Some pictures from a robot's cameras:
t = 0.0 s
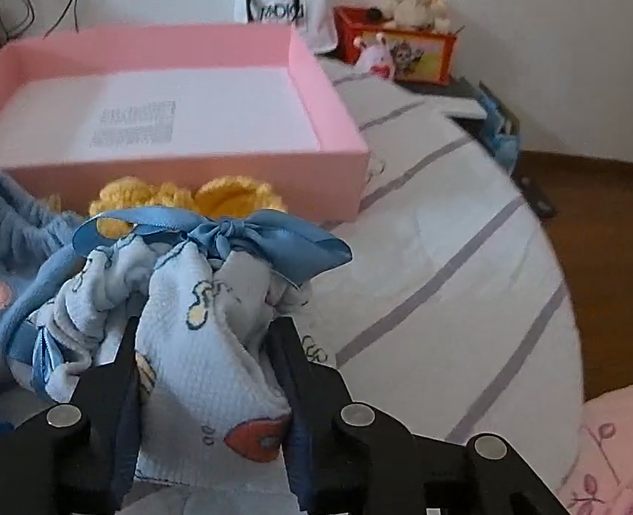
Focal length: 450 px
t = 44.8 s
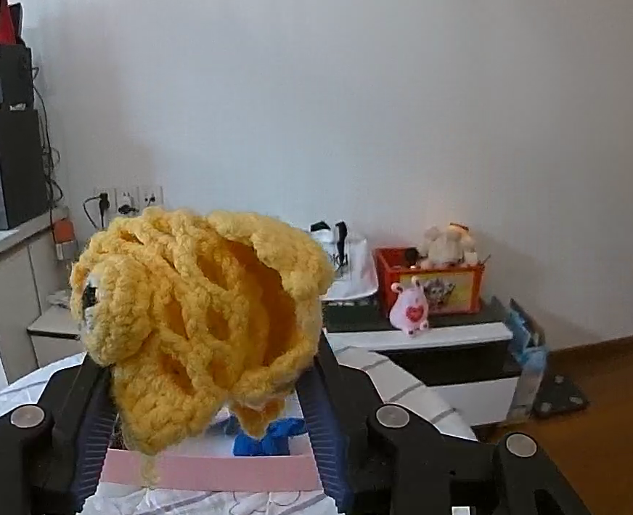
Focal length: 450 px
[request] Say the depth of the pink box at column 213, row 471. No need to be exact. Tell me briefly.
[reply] Looks like 0.36 meters.
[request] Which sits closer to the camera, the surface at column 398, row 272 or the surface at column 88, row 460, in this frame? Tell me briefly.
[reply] Closer: the surface at column 88, row 460
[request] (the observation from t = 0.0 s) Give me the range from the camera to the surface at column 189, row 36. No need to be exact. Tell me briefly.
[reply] Maybe 0.38 meters.
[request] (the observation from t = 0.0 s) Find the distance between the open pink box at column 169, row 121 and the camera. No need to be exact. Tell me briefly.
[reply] Approximately 0.32 meters.
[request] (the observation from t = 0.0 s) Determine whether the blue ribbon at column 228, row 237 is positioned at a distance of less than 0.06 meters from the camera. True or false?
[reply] false
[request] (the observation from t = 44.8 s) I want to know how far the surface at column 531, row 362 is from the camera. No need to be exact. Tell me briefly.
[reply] 1.41 meters from the camera.
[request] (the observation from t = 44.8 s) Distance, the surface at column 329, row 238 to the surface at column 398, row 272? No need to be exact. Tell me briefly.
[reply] Just about 0.25 meters.
